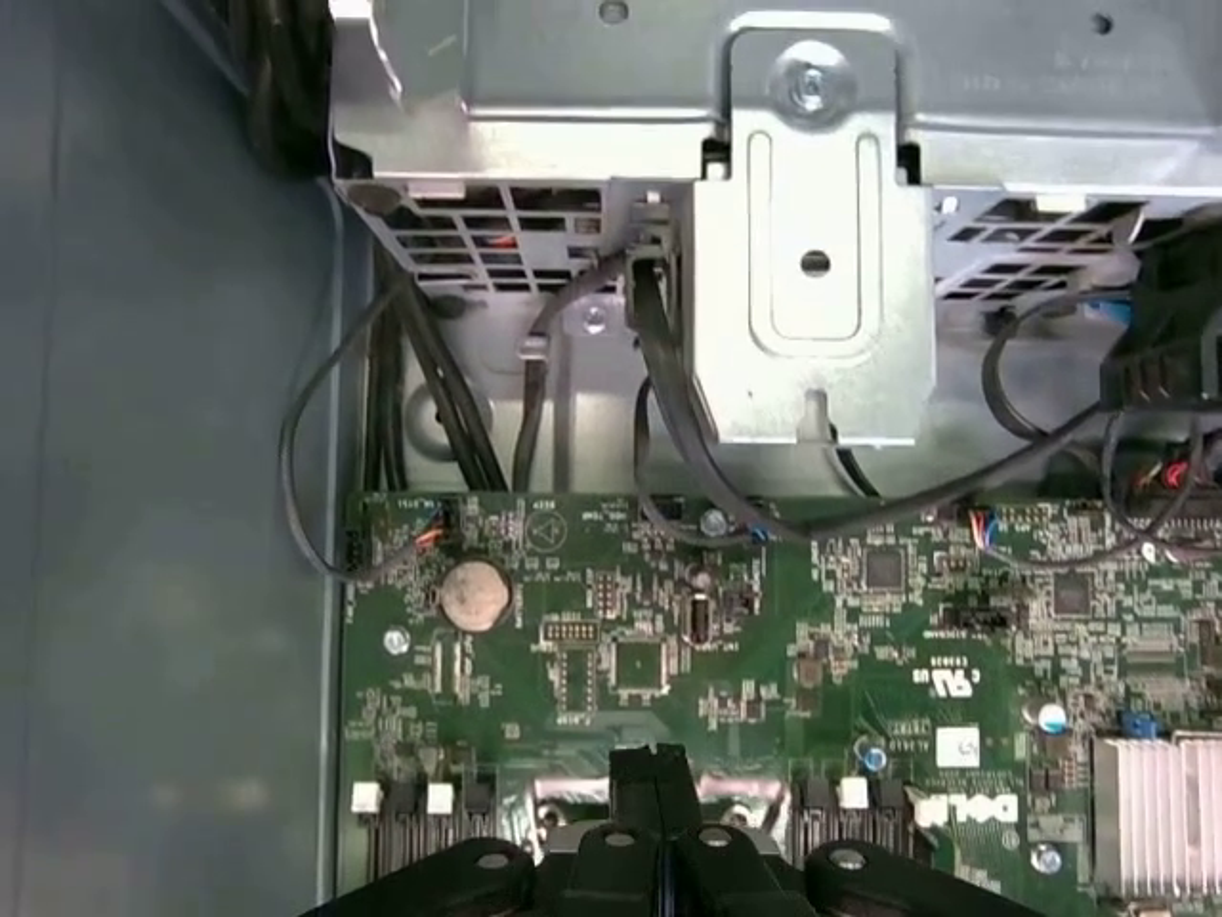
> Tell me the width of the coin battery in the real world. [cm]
2.0 cm
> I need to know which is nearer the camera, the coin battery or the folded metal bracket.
The folded metal bracket
